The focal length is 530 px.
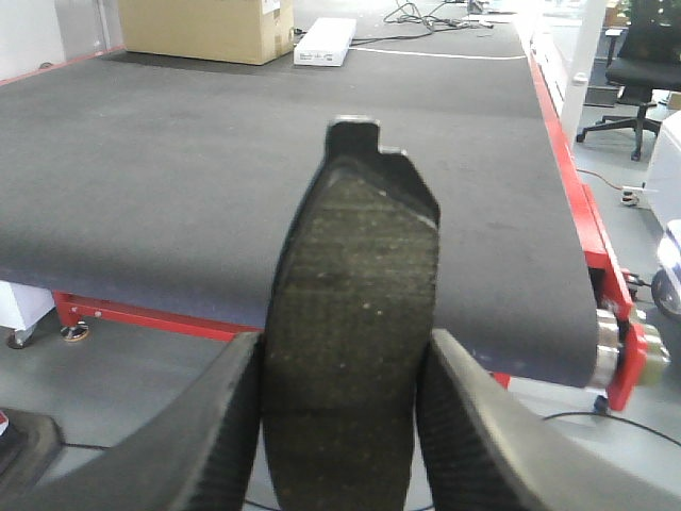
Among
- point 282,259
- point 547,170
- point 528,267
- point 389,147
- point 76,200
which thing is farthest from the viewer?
point 389,147

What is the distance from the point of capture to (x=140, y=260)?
62.6 cm

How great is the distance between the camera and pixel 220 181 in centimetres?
79.8

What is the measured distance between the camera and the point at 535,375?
1.768 feet

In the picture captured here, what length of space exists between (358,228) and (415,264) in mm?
15

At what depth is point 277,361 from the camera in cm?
11.5

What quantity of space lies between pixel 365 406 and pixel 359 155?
5.5 centimetres

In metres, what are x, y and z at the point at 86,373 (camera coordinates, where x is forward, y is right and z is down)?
(1.655, -0.794, 0.422)

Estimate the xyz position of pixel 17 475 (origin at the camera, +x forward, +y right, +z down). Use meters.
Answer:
(1.289, -0.791, 0.581)

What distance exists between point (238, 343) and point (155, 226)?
611mm

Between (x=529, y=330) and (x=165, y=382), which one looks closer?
(x=529, y=330)

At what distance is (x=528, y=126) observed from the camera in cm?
105.8

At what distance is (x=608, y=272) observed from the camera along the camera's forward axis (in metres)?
0.617

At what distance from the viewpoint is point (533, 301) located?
56.0 centimetres

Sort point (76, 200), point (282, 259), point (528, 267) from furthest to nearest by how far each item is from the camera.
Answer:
point (76, 200) > point (528, 267) > point (282, 259)

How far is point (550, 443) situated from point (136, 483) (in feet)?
0.180

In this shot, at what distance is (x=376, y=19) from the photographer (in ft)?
7.341

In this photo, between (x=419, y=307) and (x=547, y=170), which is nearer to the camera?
(x=419, y=307)

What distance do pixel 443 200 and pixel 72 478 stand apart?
718 millimetres

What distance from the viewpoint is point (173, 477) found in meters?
0.064

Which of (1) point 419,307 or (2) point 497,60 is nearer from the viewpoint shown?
(1) point 419,307

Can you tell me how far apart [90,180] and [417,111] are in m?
0.669

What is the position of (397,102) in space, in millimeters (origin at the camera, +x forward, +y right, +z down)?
(1189, 130, -308)
